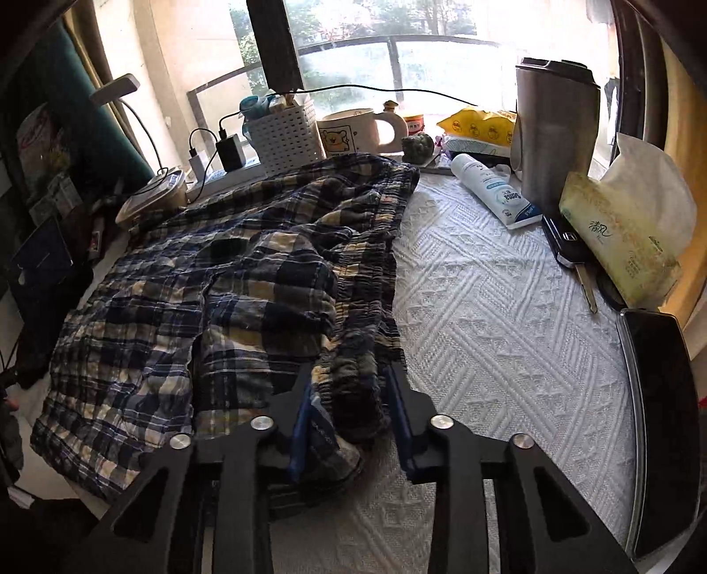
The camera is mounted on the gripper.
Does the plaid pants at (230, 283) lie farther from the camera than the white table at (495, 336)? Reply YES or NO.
YES.
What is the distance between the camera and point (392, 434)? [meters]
Roughly 0.128m.
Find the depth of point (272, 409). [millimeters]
Roughly 83mm.
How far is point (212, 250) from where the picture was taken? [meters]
Roughly 0.240m.
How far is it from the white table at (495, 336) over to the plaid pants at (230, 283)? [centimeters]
Roughly 18.1cm.
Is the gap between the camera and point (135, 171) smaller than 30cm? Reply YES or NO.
NO.
